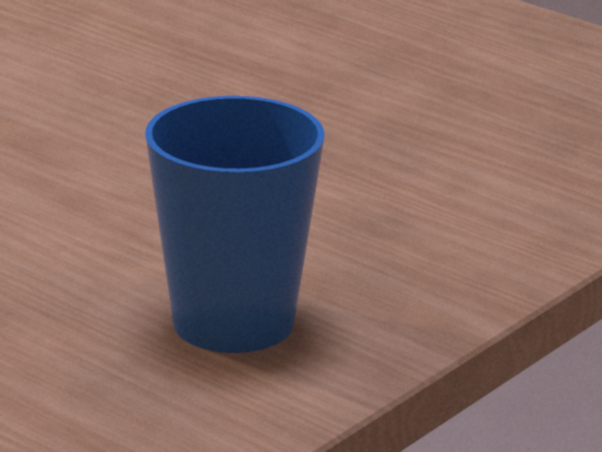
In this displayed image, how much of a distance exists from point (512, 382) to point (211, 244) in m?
1.82

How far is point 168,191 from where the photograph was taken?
1.07 metres

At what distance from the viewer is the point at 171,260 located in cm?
109.8

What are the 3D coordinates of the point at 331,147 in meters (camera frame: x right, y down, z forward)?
(0.016, -0.042, 1.306)

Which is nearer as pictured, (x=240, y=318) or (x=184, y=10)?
(x=240, y=318)

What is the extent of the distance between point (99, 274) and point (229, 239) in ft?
0.40

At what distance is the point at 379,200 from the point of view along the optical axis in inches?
49.23

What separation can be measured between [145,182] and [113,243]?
0.230 ft

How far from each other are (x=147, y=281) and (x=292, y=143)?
0.353ft

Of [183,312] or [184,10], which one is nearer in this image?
[183,312]

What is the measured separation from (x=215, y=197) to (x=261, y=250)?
0.04 m

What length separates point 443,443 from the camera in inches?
108.06

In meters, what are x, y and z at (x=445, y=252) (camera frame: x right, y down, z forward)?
(0.071, 0.013, 1.200)

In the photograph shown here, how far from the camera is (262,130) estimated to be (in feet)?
3.69

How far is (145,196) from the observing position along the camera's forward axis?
4.099ft

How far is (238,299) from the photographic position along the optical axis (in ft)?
3.58

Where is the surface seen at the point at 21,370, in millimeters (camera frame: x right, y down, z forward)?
(-126, 65, 1091)

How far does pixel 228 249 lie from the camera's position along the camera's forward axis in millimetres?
1076

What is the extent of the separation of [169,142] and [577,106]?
32.9cm

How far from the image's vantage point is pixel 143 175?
1.27 metres
